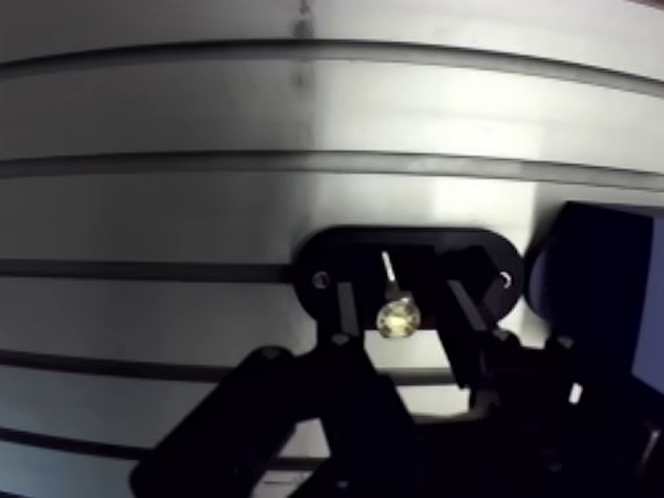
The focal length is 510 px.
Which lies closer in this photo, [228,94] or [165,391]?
[228,94]

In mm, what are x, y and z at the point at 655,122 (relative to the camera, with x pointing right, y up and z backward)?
(170, 66, -221)

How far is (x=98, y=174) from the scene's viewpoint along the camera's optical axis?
214 millimetres

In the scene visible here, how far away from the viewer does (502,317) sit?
22.2 centimetres

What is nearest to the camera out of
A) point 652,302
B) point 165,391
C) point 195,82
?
point 652,302

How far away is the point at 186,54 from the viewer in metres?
0.21

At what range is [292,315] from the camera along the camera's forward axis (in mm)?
229

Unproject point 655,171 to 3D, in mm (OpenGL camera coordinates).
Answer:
(170, 41, -225)

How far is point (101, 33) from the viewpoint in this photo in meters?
0.20

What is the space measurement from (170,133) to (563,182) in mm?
184

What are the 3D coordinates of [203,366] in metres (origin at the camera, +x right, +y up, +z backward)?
(-0.061, -0.056, -0.234)

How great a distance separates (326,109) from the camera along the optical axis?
0.21 meters

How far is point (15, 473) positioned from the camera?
238 millimetres

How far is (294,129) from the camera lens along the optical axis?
21.4 cm

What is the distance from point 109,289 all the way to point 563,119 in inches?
9.05

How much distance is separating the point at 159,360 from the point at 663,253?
0.22 metres

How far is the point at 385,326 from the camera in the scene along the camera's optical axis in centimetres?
17.8

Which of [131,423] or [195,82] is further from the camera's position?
[131,423]

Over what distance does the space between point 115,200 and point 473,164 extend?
6.48 inches

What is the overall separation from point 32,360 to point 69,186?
0.10m

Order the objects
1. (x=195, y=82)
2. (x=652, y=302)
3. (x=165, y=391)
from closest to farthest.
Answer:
1. (x=652, y=302)
2. (x=195, y=82)
3. (x=165, y=391)

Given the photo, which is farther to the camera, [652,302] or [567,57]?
[567,57]

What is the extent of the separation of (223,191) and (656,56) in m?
0.23
